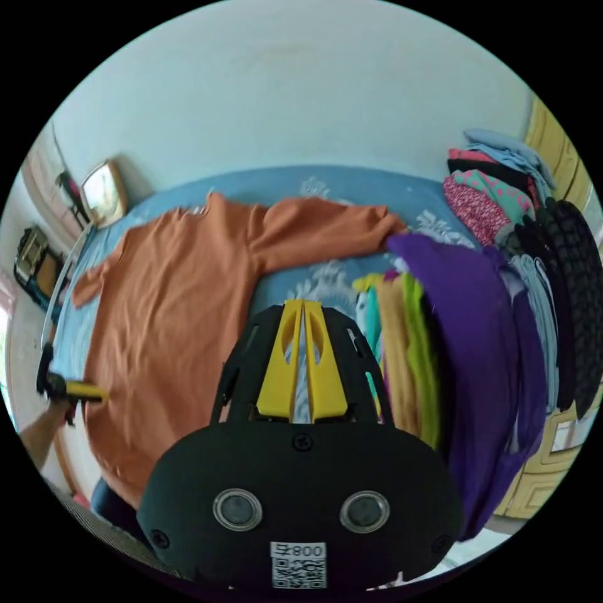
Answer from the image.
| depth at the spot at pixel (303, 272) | 369 millimeters |
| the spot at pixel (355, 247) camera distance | 361 millimeters |
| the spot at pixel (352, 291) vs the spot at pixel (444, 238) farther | the spot at pixel (444, 238) |
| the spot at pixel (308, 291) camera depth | 350 millimeters |
